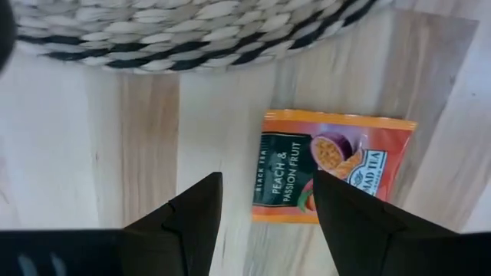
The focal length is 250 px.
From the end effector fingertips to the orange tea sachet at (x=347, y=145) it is 1.9in.
